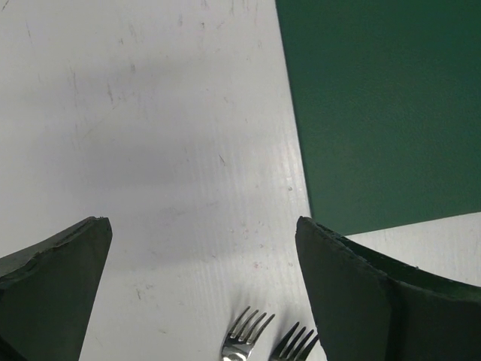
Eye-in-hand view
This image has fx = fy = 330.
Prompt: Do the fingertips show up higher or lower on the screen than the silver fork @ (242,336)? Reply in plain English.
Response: In the shot, the fingertips appear higher than the silver fork @ (242,336).

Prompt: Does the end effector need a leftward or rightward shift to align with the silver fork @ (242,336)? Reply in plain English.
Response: Measured against the claw, the silver fork @ (242,336) lies right.

